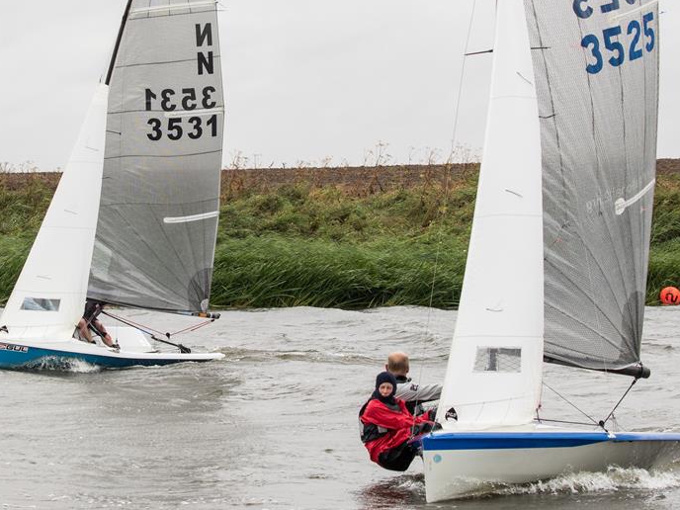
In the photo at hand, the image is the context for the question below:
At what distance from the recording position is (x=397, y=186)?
60549 millimetres

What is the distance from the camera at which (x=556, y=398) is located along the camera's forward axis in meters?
25.6

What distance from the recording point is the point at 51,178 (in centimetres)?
6320

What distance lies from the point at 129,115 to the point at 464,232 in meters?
19.3

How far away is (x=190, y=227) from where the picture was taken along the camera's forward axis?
33.3 m

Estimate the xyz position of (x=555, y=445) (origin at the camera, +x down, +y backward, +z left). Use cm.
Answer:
(120, -1634, -137)

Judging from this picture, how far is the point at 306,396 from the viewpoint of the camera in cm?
2649

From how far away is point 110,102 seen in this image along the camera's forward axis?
1263 inches

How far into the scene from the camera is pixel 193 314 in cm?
3336

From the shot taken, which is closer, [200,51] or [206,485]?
[206,485]

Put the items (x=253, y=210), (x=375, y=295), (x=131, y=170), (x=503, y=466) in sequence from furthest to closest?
(x=253, y=210)
(x=375, y=295)
(x=131, y=170)
(x=503, y=466)

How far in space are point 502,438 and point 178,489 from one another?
2.63 meters

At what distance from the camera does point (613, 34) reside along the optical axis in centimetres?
1775

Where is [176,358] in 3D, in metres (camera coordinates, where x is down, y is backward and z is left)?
(1.21, -30.19, 1.91)

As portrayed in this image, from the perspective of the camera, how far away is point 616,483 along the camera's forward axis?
17.2m

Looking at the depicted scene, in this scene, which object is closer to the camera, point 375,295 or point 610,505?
point 610,505

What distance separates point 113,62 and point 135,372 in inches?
180

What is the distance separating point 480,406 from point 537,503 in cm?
71

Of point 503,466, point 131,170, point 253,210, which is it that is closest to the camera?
point 503,466

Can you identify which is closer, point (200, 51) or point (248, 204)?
point (200, 51)

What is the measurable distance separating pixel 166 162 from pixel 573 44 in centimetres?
1587

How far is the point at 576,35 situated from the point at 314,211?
1482 inches

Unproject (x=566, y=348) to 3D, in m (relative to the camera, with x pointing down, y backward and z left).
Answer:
(0.64, -17.65, -1.55)
